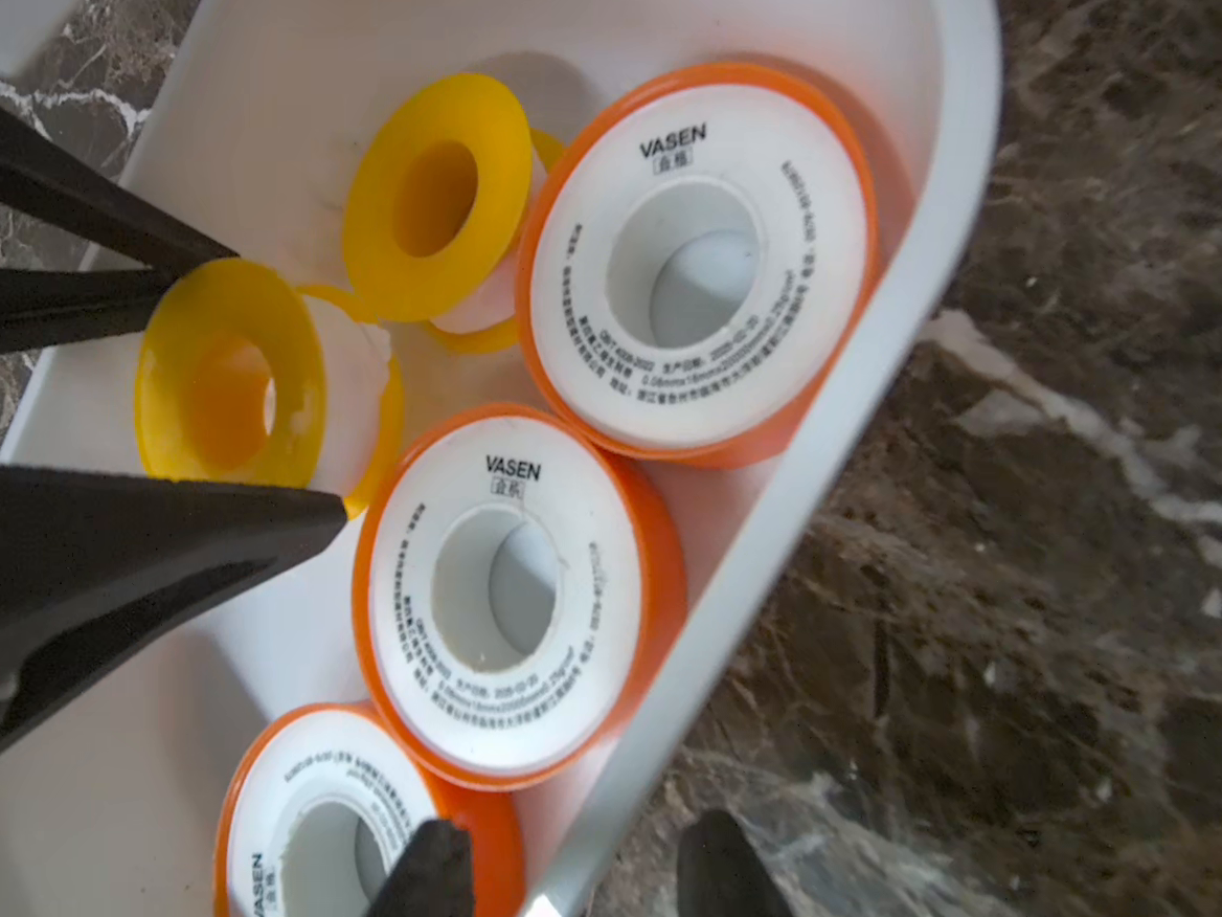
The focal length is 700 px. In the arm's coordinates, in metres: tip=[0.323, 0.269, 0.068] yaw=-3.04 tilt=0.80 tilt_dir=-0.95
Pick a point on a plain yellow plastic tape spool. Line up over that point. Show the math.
Plain yellow plastic tape spool: pixel (443, 181)
Spot straight below the gripper: (579, 851)
Offset right in the picture ~ -0.055 m
Offset up in the picture ~ 0.127 m
Picture right, in the arm's axes = (cos(yaw), sin(yaw)) = (cos(-3.04), sin(-3.04)) = (-0.995, -0.101)
Picture up, in the arm's axes = (-sin(yaw), cos(yaw)) = (0.101, -0.995)
Move = offset right * picture right + offset up * picture up = -0.055 * (-0.995, -0.101) + 0.127 * (0.101, -0.995) = (0.068, -0.121) m
Target = tip + move = (0.323, 0.269) + (0.068, -0.121) = (0.391, 0.148) m
Distance to move = sqrt(0.068**2 + (-0.121)**2) = 0.139 m
Lined up before moving (within 0.02 m)? 0.139 >= 0.02, so no
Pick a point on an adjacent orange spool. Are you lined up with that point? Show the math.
Adjacent orange spool: pixel (310, 787)
Spot straight below the gripper: (579, 851)
Offset right in the picture ~ -0.085 m
Offset up in the picture ~ -0.007 m (as if seen from straight overhead; perspective puts the point's pixel above the landing spot)
Picture right, in the arm's axes = (cos(yaw), sin(yaw)) = (cos(-3.04), sin(-3.04)) = (-0.995, -0.101)
Picture up, in the arm's axes = (-sin(yaw), cos(yaw)) = (0.101, -0.995)
Move = offset right * picture right + offset up * picture up = -0.085 * (-0.995, -0.101) + (-0.007) * (0.101, -0.995) = (0.084, 0.016) m
Target = tip + move = (0.323, 0.269) + (0.084, 0.016) = (0.407, 0.285) m
Distance to move = sqrt(0.084**2 + 0.016**2) = 0.086 m
Lined up (within 0.02 m)? 0.086 >= 0.02, so no
